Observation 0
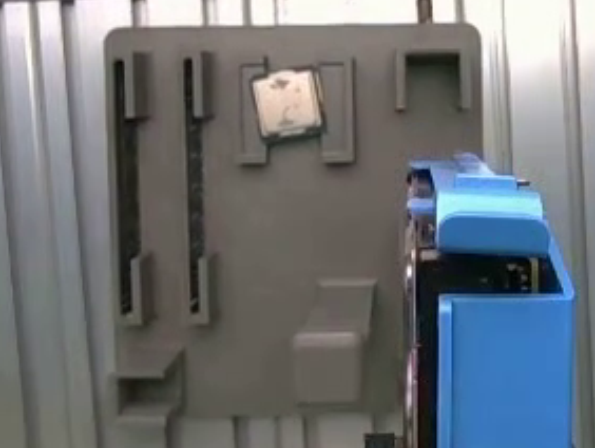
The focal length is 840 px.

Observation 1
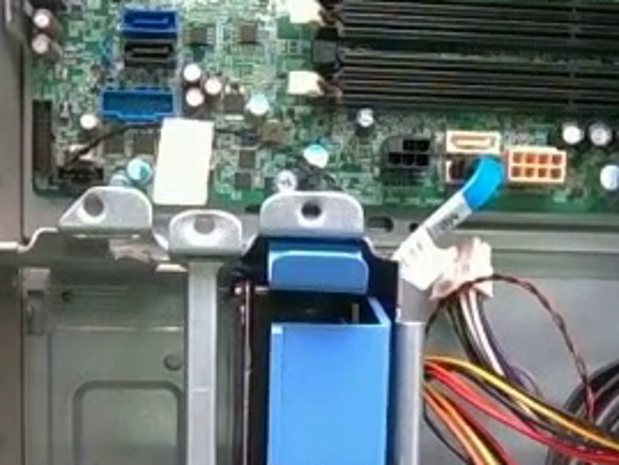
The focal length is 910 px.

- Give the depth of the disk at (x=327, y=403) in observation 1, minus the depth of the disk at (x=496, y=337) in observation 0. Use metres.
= 0.038
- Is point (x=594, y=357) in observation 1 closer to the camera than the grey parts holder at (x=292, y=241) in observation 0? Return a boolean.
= true
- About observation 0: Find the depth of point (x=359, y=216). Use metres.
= 0.465
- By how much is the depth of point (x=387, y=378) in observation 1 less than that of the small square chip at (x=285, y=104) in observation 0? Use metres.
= 0.294
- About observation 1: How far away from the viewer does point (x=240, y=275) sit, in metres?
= 0.160
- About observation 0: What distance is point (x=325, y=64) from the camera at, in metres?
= 0.447
